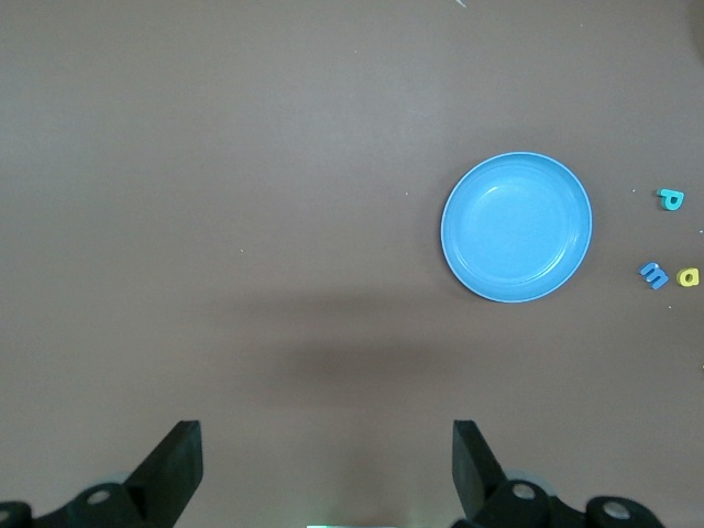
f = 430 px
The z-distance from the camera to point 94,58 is five hundred forty-seven millimetres.
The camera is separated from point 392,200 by five hundred seventy-three millimetres.
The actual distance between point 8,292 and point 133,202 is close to two hundred twenty-nine millimetres.
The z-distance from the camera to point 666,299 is five hundred ninety-one millimetres.
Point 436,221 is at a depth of five hundred seventy-seven millimetres.
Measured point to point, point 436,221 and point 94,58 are four hundred ninety-five millimetres apart.
